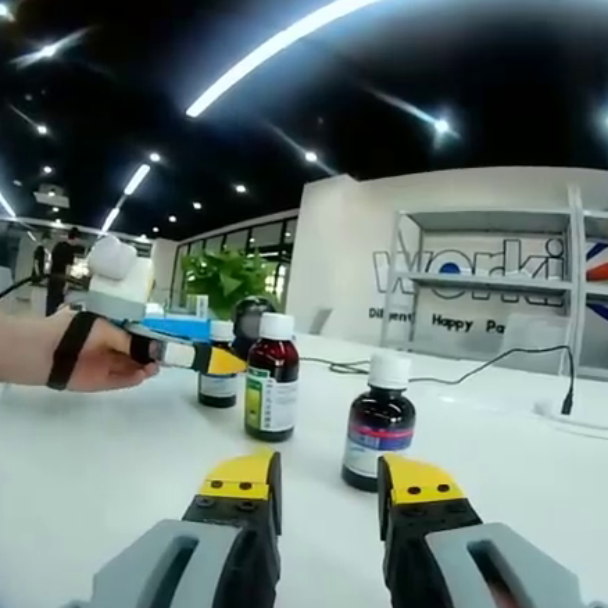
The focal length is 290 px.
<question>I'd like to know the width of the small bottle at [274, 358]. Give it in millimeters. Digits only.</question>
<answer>44</answer>
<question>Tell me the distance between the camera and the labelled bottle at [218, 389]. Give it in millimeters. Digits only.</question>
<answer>307</answer>
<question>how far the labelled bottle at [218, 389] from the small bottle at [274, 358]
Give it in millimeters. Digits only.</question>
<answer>113</answer>
